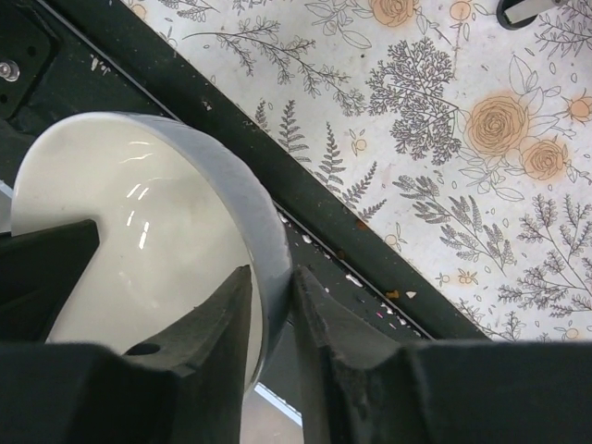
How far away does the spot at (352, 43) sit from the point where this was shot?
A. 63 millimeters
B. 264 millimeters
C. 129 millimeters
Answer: B. 264 millimeters
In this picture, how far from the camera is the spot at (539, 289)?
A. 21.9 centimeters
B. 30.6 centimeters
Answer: B. 30.6 centimeters
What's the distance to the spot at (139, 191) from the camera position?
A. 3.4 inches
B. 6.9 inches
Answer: B. 6.9 inches
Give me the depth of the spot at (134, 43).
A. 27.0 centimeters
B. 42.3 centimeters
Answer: A. 27.0 centimeters
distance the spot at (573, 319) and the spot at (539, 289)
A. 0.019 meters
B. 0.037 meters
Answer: B. 0.037 meters
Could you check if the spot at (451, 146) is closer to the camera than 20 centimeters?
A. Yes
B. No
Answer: B. No
